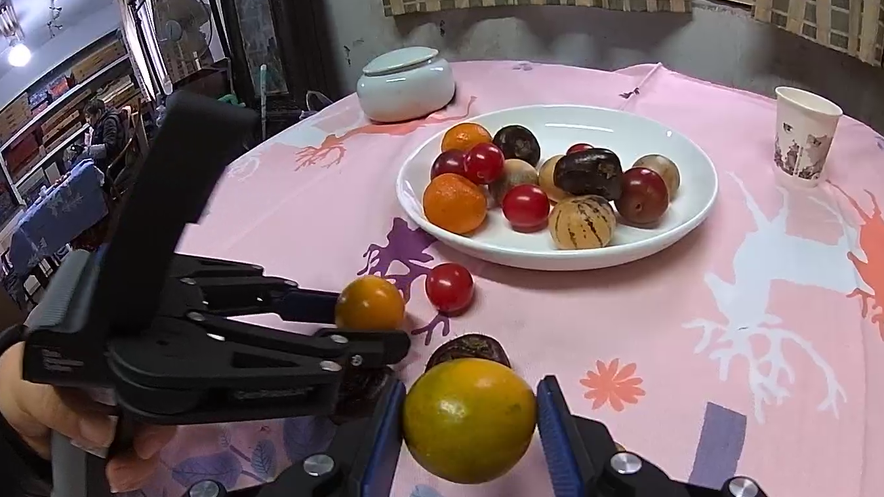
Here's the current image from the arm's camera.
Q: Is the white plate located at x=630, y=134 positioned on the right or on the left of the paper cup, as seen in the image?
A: left
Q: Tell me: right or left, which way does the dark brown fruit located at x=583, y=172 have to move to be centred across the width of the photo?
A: left
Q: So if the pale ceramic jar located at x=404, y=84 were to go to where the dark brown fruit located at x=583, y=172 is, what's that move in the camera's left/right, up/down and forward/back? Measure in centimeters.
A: right 15.6 / down 19.2 / back 23.6
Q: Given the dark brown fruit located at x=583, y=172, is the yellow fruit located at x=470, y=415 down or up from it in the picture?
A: down
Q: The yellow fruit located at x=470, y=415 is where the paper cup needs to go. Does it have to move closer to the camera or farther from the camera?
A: closer
